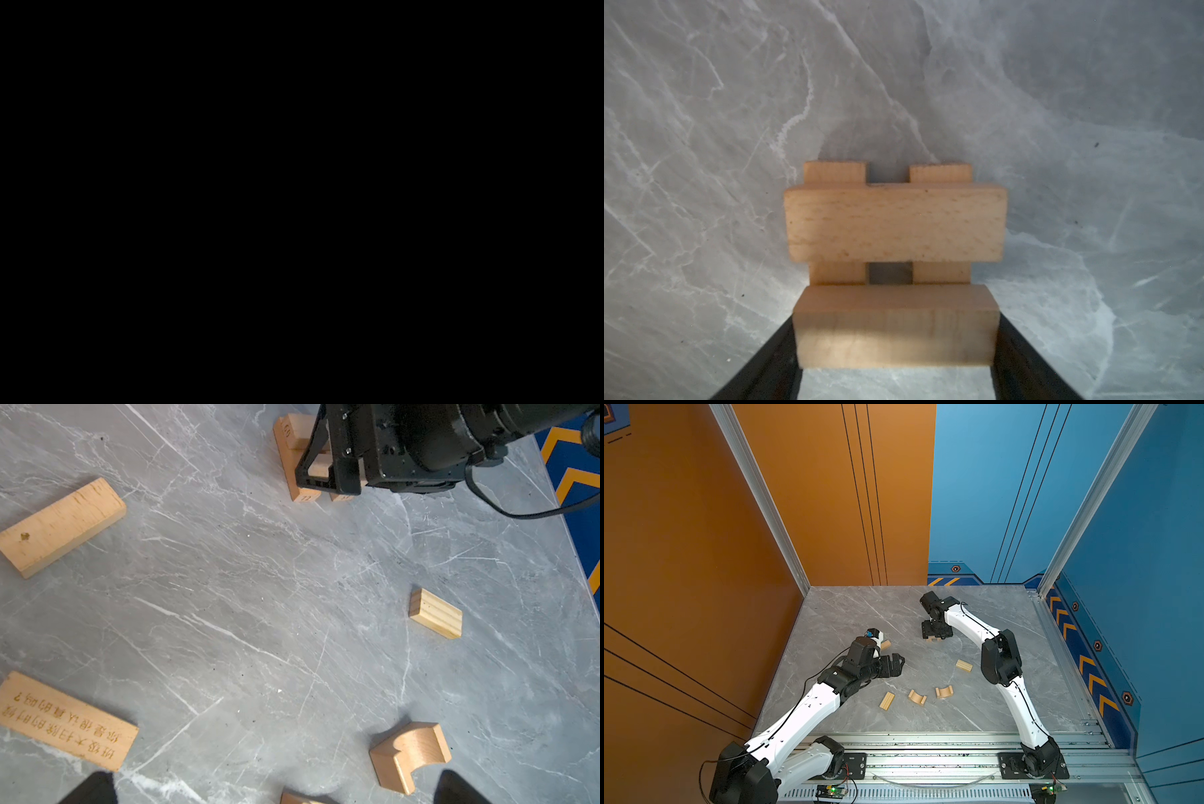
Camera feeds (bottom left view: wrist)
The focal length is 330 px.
Aim at the plain bar at pixel (59,528) image vertical direction	up
the engraved bar at pixel (60,720) left/right of gripper	left
TCP to the plain bar at pixel (59,528) along tool axis	0.146 meters
end effector to the engraved bar at pixel (60,720) axial	0.078 meters
gripper lateral delta to the plain bar at pixel (59,528)	left by 0.133 meters
